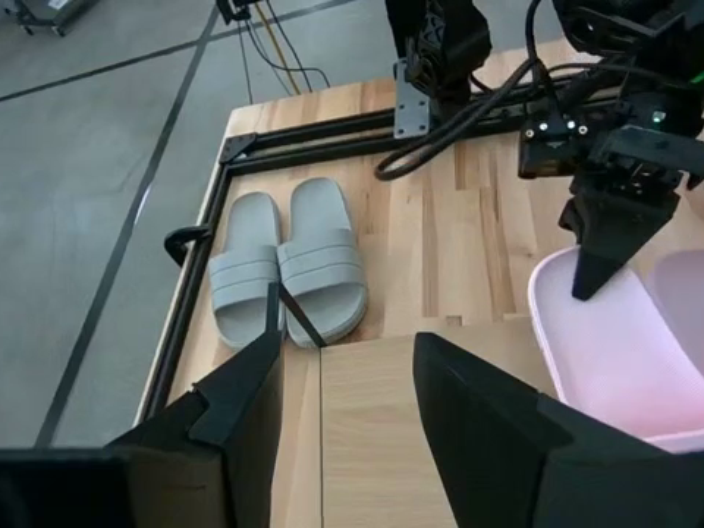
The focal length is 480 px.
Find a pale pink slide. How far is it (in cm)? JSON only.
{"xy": [627, 374], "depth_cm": 31.8}
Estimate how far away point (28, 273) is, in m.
2.216
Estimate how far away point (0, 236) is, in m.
2.466
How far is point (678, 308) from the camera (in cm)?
38.8
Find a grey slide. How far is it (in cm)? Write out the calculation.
Pixel: (320, 258)
Opposite edges: (280, 270), (357, 252)
Size in the image = √((357 − 280)² + (270 − 252)²) = 79 px
Physical size ≈ 9.6 cm
Depth = focal length × physical size / size in the image = 480 × 9.6 / 79 = 58.3 cm
